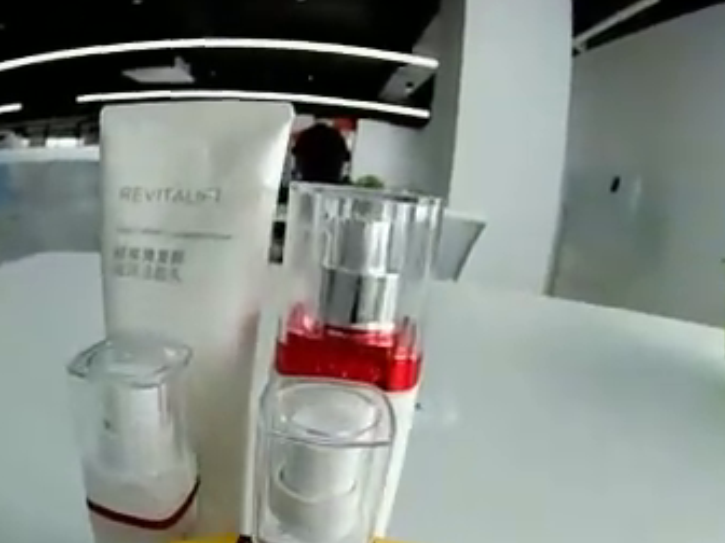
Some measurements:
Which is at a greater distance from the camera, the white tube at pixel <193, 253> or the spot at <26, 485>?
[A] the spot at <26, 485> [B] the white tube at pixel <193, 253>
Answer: [A]
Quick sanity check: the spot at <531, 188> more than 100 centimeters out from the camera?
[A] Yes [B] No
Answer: [A]
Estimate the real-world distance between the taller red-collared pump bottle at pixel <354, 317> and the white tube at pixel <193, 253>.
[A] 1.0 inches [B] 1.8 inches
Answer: [B]
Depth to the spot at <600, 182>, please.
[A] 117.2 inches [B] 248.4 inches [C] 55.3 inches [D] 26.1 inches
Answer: [A]
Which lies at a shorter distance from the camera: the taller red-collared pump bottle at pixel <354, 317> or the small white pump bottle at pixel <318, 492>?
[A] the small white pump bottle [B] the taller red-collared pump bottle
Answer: [A]
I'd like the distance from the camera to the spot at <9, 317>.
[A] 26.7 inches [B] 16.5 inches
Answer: [B]
